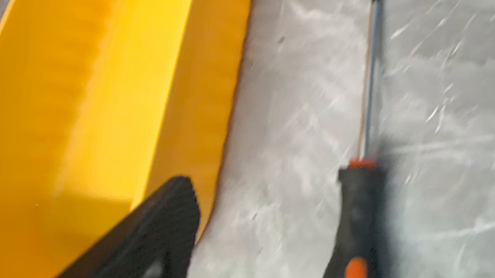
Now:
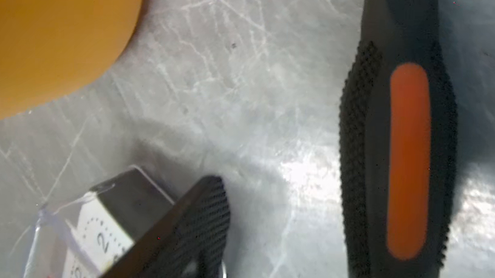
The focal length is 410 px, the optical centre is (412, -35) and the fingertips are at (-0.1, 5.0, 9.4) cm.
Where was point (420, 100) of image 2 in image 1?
out of view
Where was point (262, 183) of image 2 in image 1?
out of view
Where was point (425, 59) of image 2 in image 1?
[366, 257]
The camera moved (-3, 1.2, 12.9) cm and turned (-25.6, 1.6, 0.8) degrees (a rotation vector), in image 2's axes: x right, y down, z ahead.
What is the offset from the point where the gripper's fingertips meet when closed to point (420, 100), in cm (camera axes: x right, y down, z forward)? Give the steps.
In image 1: out of view, so can't triangulate
Estimated depth ≈ 9.8 cm
Right of the camera ≈ 0.2 cm
Down from the camera ≈ 3.0 cm
From the fingertips = (right, down, depth) - fingertips = (0.2, 3.0, 9.8) - (-0.1, 5.0, 9.4) = (0.3, -2.0, 0.4) cm
Would the fingertips close on that exact spot? maybe
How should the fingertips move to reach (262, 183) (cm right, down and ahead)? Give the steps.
In image 1: out of view, so can't triangulate
Estimated depth ≈ 13.9 cm
Right of the camera ≈ -5.1 cm
Down from the camera ≈ 6.9 cm
From the fingertips = (right, down, depth) - fingertips = (-5.1, 6.9, 13.9) - (-0.1, 5.0, 9.4) = (-5.0, 1.9, 4.5) cm
Would the fingertips close on that exact spot? no
